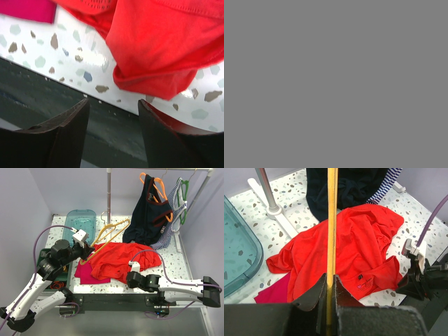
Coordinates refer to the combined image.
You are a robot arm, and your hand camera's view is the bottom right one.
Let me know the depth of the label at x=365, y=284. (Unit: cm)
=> Approximately 44.0 centimeters.
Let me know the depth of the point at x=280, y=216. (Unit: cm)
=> Approximately 51.1 centimeters.
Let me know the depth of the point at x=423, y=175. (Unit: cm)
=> Approximately 64.1 centimeters.
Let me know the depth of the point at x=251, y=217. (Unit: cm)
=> Approximately 51.7 centimeters.
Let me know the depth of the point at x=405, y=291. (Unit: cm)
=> Approximately 38.8 centimeters.
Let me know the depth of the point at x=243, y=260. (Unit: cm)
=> Approximately 44.7 centimeters.
